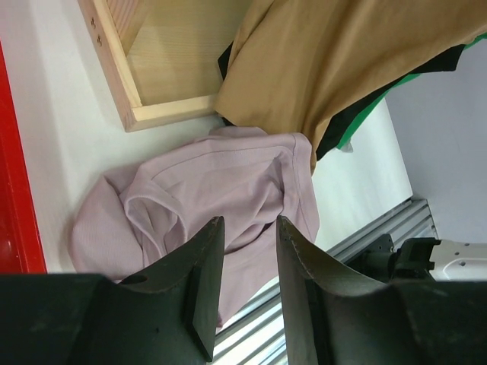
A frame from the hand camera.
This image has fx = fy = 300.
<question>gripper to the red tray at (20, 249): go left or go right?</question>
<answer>Confirmed: left.</answer>
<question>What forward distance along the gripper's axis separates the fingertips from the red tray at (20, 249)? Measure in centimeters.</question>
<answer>Roughly 4.0 cm.</answer>
